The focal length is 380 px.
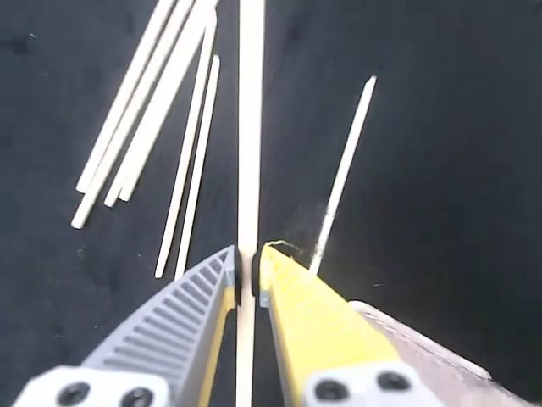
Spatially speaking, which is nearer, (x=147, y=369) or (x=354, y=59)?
(x=147, y=369)

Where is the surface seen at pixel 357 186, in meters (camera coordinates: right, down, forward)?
(0.073, -0.009, 0.294)

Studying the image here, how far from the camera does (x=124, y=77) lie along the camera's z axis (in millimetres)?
275

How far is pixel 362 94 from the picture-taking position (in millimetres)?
292

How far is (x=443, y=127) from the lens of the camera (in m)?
0.301

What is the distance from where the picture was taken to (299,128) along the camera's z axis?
288mm

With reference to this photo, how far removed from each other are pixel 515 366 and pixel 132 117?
0.365 meters

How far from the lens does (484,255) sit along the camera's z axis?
1.021 feet

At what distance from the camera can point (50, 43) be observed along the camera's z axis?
269 millimetres

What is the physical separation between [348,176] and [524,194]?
0.500ft

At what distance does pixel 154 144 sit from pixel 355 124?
0.150m

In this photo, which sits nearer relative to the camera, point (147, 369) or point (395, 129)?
point (147, 369)

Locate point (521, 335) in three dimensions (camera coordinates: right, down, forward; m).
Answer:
(0.216, 0.114, 0.320)

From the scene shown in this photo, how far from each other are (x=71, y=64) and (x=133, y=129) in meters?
0.061

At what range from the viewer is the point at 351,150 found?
0.293 metres

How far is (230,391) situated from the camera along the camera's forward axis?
0.289m
